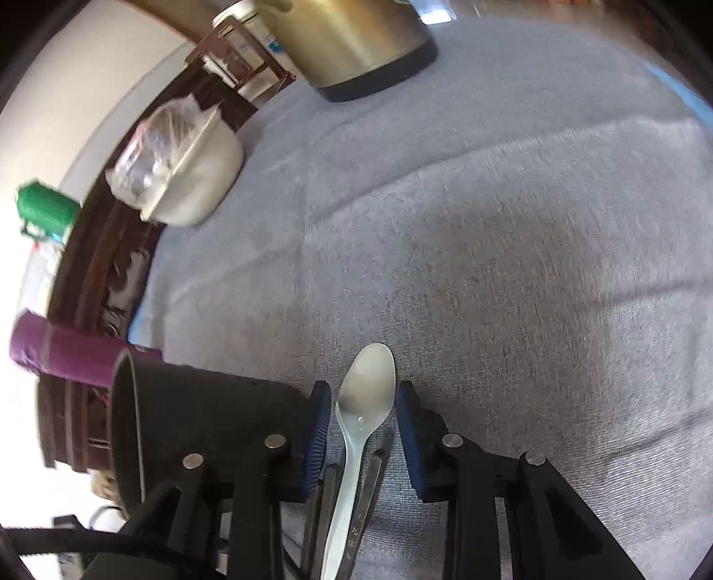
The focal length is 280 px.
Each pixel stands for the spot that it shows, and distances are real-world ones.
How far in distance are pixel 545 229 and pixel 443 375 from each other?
0.09 m

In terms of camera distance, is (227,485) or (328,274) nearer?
(227,485)

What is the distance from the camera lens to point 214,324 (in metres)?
0.23

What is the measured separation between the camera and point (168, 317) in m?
0.30

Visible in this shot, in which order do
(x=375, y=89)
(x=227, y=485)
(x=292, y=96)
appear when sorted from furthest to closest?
(x=292, y=96), (x=375, y=89), (x=227, y=485)

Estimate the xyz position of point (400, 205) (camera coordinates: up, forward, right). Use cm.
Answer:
(5.3, 16.5, 2.7)

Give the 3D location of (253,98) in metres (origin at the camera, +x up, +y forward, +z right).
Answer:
(1.006, 1.111, -0.528)

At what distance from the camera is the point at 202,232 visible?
1.071ft

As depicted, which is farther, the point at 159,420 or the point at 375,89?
the point at 375,89

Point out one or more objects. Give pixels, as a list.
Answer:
- brass-coloured kettle [351,38]
- cup [198,425]

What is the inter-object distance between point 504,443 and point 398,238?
0.396 feet

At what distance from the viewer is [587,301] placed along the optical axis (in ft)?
0.30

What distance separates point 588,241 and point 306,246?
17.7 cm

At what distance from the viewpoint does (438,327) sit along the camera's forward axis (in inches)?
5.02

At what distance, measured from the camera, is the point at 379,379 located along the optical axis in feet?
0.43

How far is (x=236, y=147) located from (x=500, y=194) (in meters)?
0.34

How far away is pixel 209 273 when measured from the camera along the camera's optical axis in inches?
10.62

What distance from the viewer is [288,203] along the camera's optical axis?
9.10 inches
